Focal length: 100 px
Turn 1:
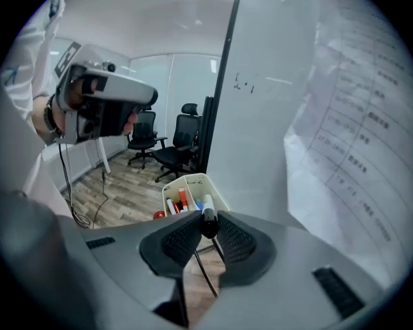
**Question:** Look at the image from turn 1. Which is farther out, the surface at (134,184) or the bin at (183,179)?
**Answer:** the surface at (134,184)

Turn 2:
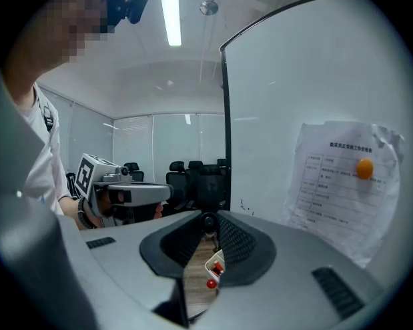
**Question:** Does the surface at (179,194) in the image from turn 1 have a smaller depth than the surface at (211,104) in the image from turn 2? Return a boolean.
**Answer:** true

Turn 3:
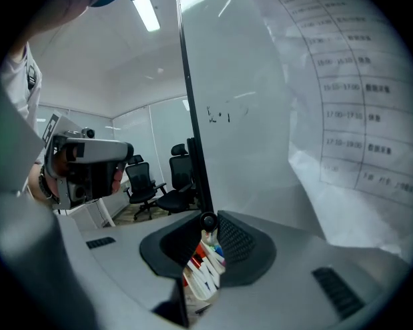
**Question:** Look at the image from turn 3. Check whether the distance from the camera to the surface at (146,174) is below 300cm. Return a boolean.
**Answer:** true

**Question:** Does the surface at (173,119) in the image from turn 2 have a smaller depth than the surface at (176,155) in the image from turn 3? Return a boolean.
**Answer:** false

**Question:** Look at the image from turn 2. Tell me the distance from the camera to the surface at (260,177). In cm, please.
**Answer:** around 20.5cm

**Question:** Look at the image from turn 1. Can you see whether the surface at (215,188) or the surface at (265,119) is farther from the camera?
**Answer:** the surface at (215,188)

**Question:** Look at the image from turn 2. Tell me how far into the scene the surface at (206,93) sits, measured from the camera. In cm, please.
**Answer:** around 226.5cm

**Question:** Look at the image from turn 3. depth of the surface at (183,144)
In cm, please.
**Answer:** around 163.8cm

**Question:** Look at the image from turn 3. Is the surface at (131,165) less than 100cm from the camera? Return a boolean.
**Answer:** false

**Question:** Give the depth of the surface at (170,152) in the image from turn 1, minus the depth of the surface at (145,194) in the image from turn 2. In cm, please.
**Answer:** 135.9cm

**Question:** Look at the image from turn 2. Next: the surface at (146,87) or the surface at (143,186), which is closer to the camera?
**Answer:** the surface at (143,186)

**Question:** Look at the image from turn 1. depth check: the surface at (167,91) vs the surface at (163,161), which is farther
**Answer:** the surface at (167,91)

